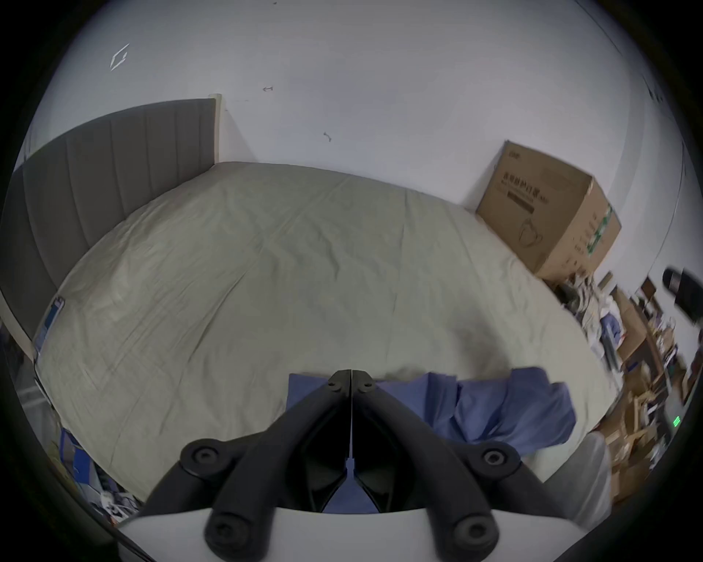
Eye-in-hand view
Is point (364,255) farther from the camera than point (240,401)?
Yes.
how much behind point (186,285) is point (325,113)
19.0 in.
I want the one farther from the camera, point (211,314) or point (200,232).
Point (200,232).
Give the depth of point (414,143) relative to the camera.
33.0 in.
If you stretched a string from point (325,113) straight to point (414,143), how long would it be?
17.6 in.
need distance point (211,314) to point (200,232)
9.5 in.
